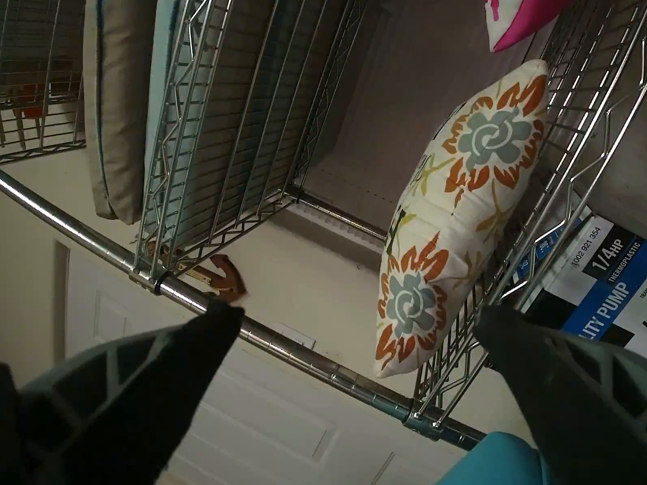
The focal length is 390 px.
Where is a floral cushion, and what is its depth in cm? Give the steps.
Pixel: (461, 222)
Edges: (373, 369), (530, 60)
Apparent size = √((530 − 373)² + (369 − 60)²) = 347 px
True size ≈ 31.7 cm
Distance from the camera = focal length × true size / apparent size = 390 × 31.7 / 347 = 35.6 cm
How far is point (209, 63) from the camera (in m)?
0.399
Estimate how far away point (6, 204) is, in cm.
120.0
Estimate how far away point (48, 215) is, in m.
0.466
